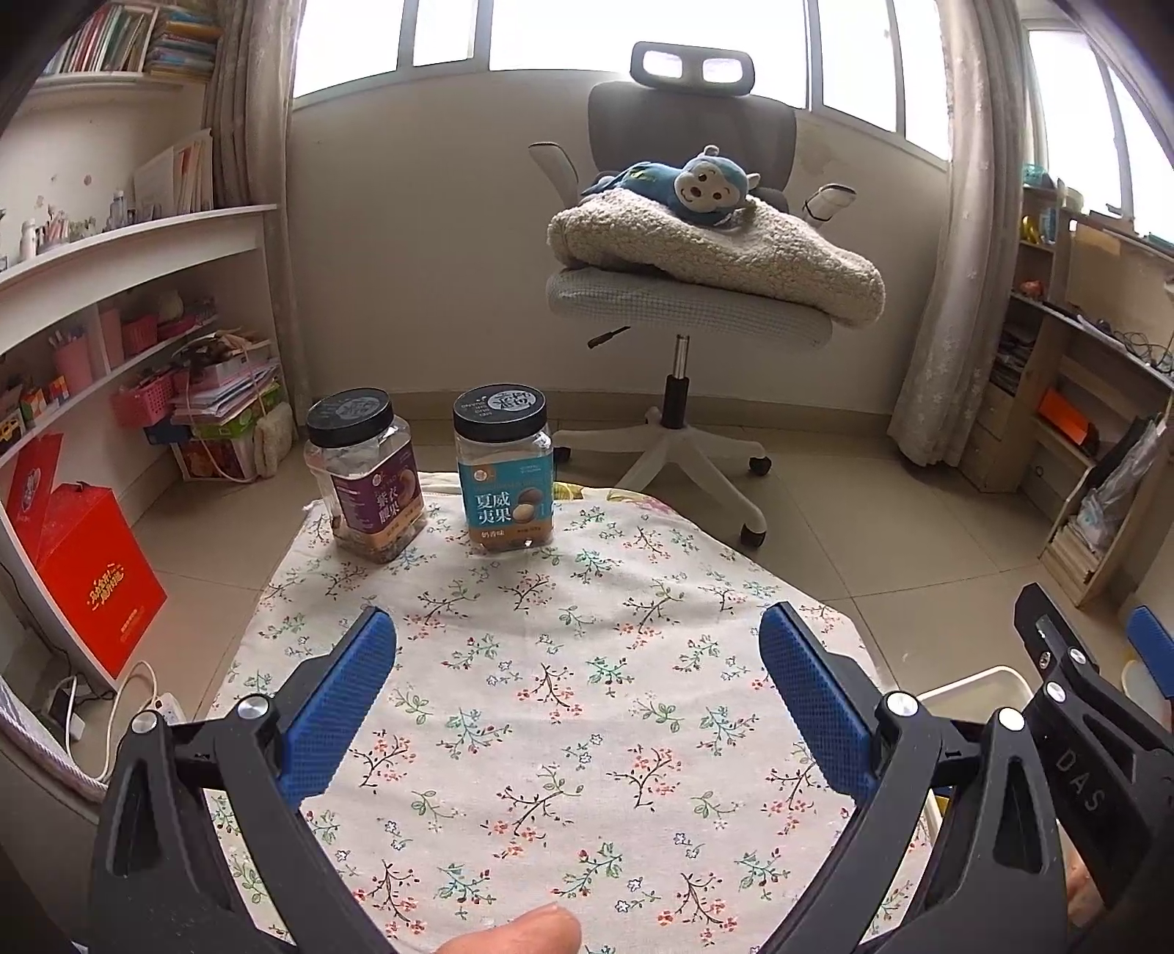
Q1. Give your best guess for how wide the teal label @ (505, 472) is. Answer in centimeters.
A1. 8.9 centimeters

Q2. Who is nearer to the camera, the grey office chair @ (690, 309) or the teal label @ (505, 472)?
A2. the teal label

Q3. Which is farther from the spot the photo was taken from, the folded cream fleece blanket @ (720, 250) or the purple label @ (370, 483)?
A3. the folded cream fleece blanket

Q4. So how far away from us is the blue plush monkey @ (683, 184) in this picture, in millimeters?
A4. 584 millimeters

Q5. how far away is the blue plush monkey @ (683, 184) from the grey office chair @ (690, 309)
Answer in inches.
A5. 8.6 inches

